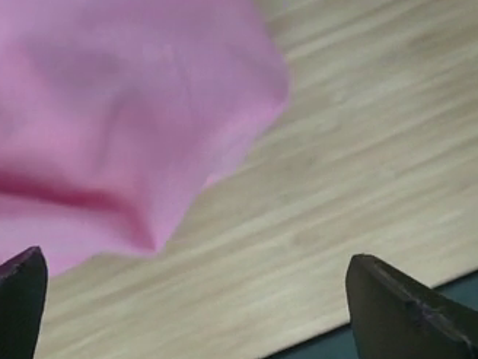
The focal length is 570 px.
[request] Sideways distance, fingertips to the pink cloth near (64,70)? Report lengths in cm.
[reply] Left 4.9 cm
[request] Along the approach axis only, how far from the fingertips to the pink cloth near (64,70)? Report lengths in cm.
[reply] 8.2 cm
